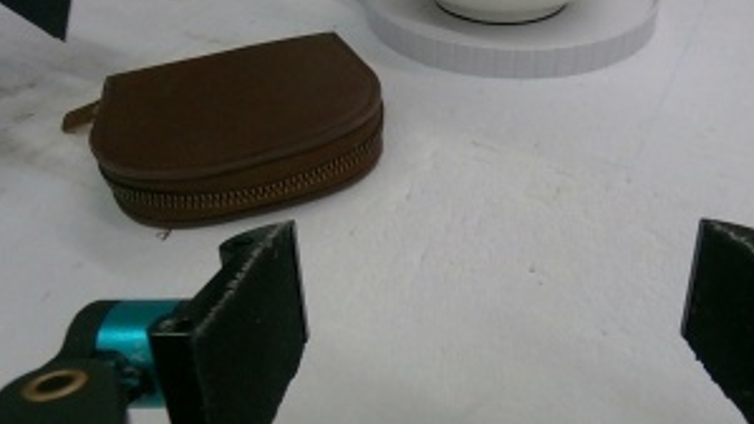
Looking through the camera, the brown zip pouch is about 19.2 centimeters away.
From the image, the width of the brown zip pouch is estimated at 9.8 centimeters.
